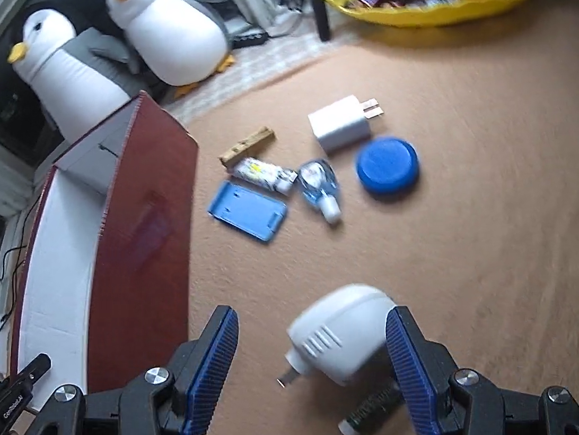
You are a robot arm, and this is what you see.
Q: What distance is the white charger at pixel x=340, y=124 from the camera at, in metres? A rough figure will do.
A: 0.27
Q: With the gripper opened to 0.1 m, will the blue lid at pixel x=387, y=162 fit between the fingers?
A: Yes
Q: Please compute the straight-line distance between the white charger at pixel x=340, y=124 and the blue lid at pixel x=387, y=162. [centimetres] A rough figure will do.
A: 6
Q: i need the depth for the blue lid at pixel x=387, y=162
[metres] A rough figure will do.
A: 0.25
